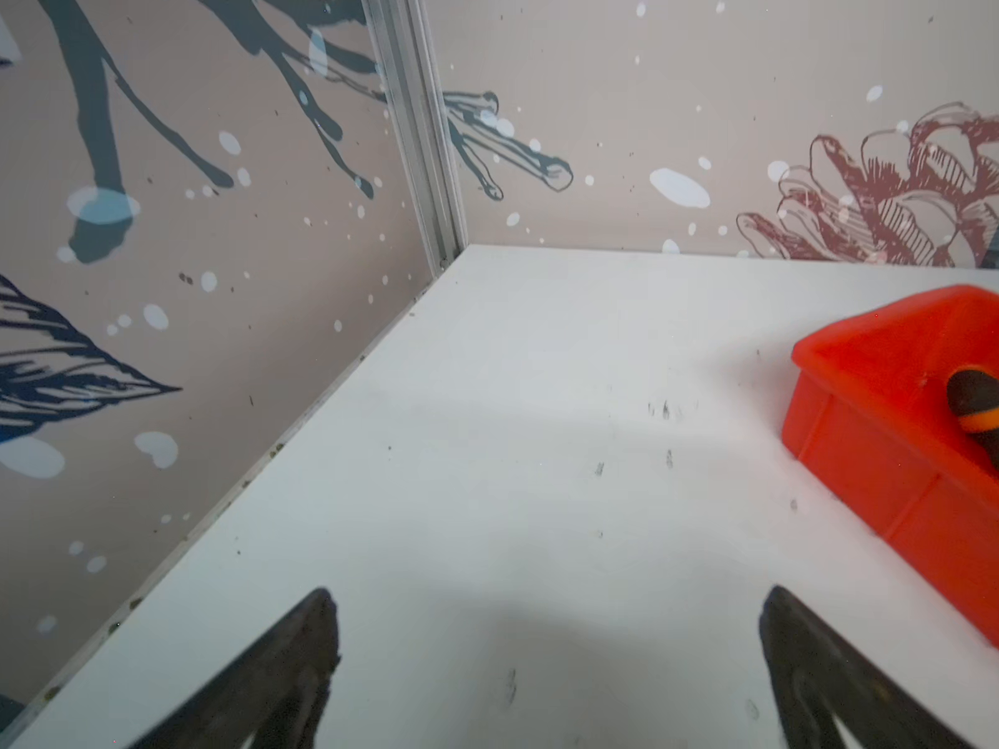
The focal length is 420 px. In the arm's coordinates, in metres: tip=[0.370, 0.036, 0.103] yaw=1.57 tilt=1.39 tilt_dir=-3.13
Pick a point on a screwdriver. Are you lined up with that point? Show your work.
Screwdriver: at (987, 409)
Spot straight below the gripper: (561, 743)
Error right in the picture ≈ 0.224 m
Error up in the picture ≈ 0.112 m
Picture right, in the arm's axes = (cos(yaw), sin(yaw)) = (cos(1.57), sin(1.57)) = (0.001, 1.000)
Picture up, in the arm's axes = (-sin(yaw), cos(yaw)) = (-1.000, 0.001)
Move = error right * picture right + error up * picture up = 0.224 * (0.001, 1.000) + 0.112 * (-1.000, 0.001) = (-0.112, 0.224) m
Target = tip + move = (0.370, 0.036) + (-0.112, 0.224) = (0.258, 0.260) m
Length of the move = sqrt((-0.112)^2 + 0.224^2) = 0.250 m
Lined up (within 0.02 m)? 0.250 >= 0.02, so no
